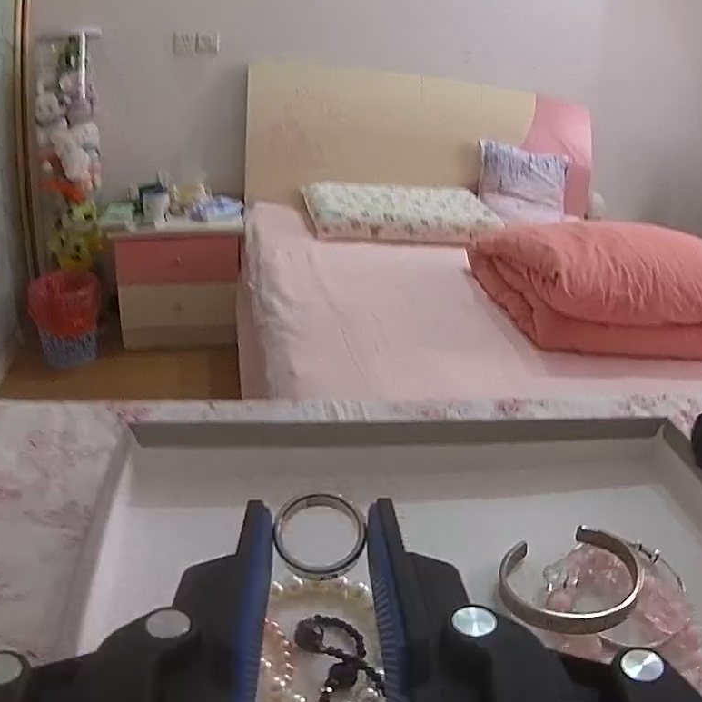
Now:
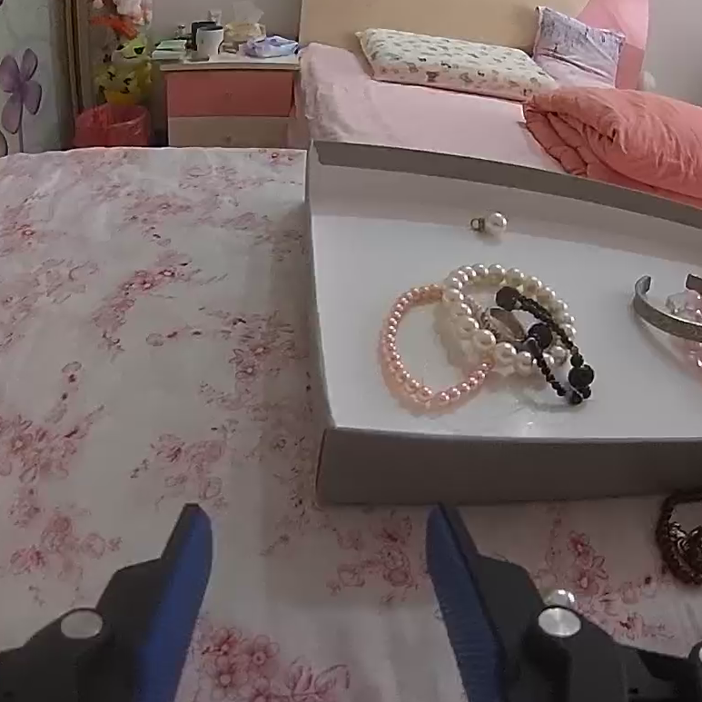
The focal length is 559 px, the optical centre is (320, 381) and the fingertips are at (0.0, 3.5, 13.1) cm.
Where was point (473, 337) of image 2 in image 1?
[262, 682]
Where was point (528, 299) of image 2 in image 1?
[341, 622]
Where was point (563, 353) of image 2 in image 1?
[373, 696]
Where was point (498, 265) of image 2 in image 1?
[316, 575]
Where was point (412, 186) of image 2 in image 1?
[243, 462]
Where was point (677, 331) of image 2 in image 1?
[544, 624]
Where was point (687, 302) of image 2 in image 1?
[570, 570]
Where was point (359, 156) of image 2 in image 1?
[175, 438]
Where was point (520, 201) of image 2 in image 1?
[374, 459]
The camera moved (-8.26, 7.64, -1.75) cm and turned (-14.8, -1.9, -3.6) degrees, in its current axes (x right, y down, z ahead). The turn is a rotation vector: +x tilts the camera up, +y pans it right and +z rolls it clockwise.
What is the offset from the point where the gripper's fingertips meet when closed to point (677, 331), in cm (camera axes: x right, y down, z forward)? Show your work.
Same point in image 1: (544, 624)
Lens distortion: too large to triangulate
Depth by eye ≈ 23.7 cm
Right of the camera ≈ 17.8 cm
Down from the camera ≈ -2.5 cm
From the fingertips = (right, down, depth) - fingertips = (17.8, -2.5, 23.7) - (0.0, 3.5, 13.1) = (17.8, -6.0, 10.6) cm
Would the fingertips close on that exact spot? no
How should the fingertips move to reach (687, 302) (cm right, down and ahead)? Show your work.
Same point in image 1: (570, 570)
Lens distortion: too large to triangulate
Depth by eye ≈ 25.6 cm
Right of the camera ≈ 20.1 cm
Down from the camera ≈ -4.3 cm
From the fingertips = (right, down, depth) - fingertips = (20.1, -4.3, 25.6) - (0.0, 3.5, 13.1) = (20.1, -7.8, 12.5) cm
Would the fingertips close on that exact spot? no
